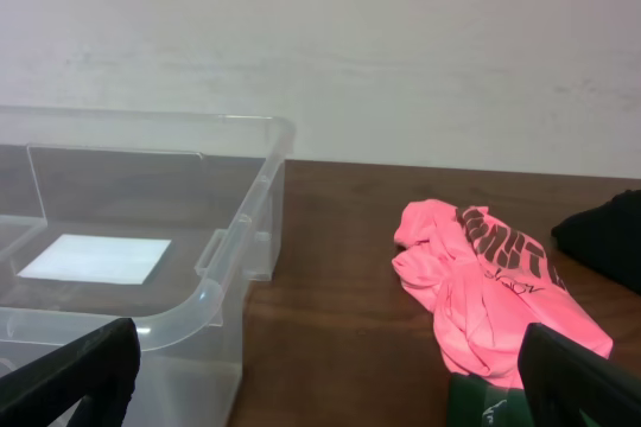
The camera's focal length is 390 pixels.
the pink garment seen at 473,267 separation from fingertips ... 26 centimetres.
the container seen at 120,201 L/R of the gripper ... Left.
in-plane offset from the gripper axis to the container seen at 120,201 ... 23 centimetres left, then 9 centimetres down.
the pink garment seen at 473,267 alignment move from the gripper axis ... 12 centimetres right, then 11 centimetres down.
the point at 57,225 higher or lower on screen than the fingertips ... Higher.
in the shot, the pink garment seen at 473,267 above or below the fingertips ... Above.
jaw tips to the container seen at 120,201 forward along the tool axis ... 31 centimetres.
